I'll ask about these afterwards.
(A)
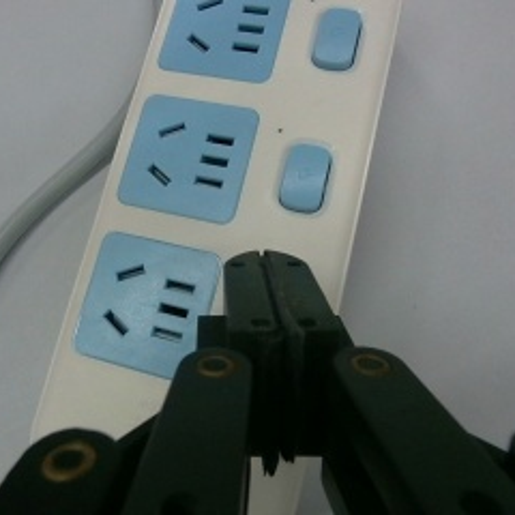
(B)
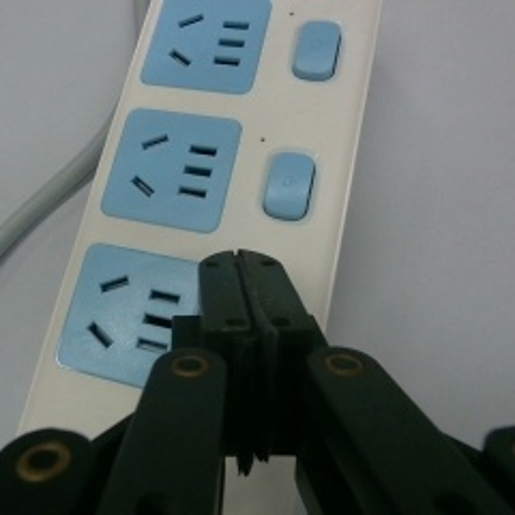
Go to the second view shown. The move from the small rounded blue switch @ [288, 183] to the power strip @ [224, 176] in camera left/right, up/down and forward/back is 16mm to the left, 3mm up and 5mm forward.
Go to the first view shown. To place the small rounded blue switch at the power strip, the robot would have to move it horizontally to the left in the image.
